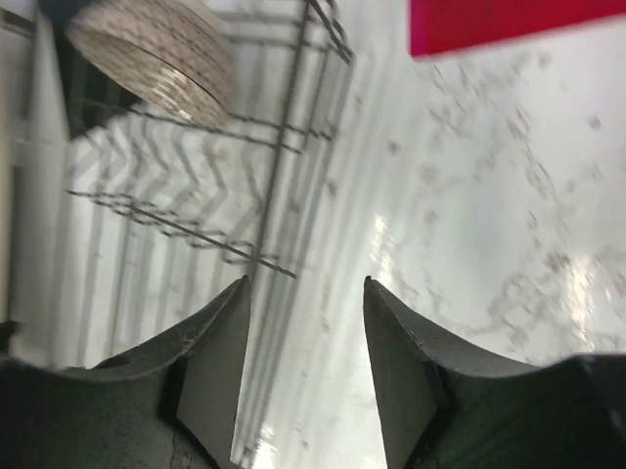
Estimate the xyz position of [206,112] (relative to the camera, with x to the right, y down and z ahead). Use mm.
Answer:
(-84, -99, 308)

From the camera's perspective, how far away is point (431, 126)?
26.2 cm

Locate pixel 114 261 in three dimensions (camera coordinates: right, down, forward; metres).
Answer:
(-0.230, 0.030, 0.445)

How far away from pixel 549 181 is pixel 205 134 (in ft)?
0.94

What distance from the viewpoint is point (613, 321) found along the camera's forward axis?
21.9 cm

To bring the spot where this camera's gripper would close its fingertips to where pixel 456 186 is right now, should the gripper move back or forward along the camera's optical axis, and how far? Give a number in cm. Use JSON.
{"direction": "forward", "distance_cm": 10.8}

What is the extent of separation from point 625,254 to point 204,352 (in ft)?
0.79

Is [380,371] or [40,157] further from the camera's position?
[40,157]

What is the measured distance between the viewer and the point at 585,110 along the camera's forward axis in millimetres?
219

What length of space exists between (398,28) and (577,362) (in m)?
0.28

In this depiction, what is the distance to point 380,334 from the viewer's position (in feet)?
0.37

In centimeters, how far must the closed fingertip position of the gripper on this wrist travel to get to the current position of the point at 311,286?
16.9

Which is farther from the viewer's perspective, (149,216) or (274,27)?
(149,216)

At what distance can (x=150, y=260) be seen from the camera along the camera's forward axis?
414mm

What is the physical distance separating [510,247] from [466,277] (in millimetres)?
34

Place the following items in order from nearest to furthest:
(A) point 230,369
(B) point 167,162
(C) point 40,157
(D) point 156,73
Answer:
(A) point 230,369 < (D) point 156,73 < (B) point 167,162 < (C) point 40,157

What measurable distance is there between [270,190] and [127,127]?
0.20 meters

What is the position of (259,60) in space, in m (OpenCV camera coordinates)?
(-0.044, -0.151, 0.327)

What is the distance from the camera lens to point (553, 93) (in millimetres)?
227

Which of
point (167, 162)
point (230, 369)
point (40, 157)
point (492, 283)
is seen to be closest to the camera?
point (230, 369)

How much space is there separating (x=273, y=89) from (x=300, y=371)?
0.24 m

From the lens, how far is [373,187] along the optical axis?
285 millimetres

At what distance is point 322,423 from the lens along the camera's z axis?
0.32m

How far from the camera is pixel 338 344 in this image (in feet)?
1.01

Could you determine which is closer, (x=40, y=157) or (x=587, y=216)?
(x=587, y=216)

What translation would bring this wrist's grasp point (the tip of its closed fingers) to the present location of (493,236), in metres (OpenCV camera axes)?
(0.120, -0.020, 0.098)

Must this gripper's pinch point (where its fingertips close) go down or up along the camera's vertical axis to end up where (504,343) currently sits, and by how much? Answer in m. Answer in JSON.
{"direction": "down", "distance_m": 0.050}
